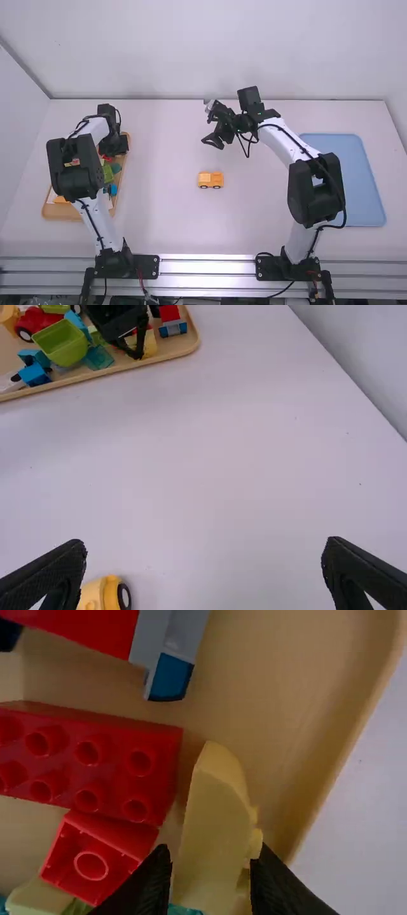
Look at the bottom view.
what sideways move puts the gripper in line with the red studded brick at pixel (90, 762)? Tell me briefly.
Probably 3.8 cm left.
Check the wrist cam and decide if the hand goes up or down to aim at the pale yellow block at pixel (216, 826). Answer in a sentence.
Shift up, then it points at the pale yellow block at pixel (216, 826).
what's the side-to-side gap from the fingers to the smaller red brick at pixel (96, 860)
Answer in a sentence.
It comes to 4.3 cm left.
